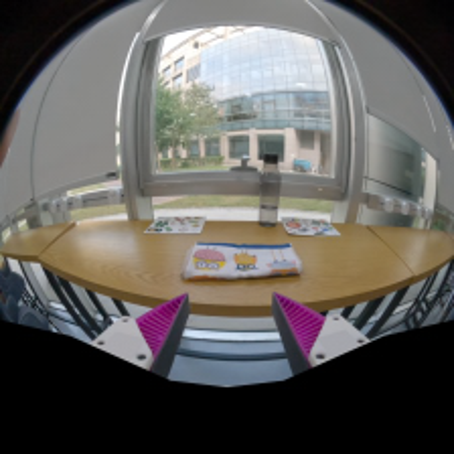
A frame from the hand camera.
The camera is 26.0cm above the table.
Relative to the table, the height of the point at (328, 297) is 0.0cm.
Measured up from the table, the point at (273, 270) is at 1.8cm.
